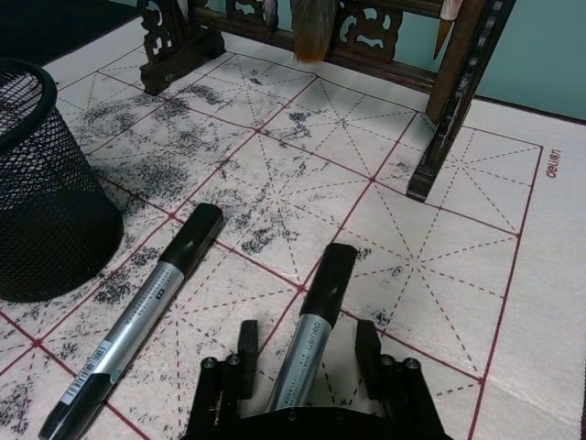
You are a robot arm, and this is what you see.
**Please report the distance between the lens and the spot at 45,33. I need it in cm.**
40.9 cm.

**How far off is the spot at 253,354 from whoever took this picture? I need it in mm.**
146 mm.

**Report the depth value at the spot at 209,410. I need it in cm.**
11.7 cm.

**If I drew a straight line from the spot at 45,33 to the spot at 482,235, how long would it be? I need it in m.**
0.494 m.

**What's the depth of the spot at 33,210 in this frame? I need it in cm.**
16.4 cm.

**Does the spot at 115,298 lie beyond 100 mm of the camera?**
Yes.

